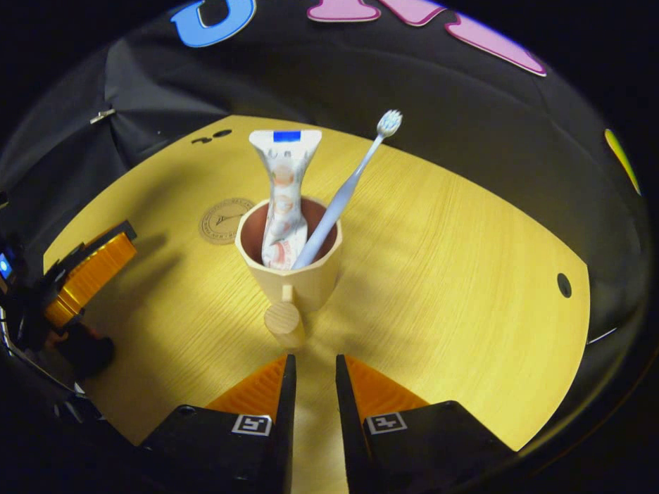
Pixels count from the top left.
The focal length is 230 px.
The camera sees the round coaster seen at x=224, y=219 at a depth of 28.8 centimetres.
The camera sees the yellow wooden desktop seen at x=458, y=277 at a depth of 23.9 centimetres.
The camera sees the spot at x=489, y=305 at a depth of 21.6 centimetres.
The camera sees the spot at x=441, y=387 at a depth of 16.1 centimetres.
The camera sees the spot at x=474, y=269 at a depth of 24.7 centimetres.
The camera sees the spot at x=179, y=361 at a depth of 16.7 centimetres.
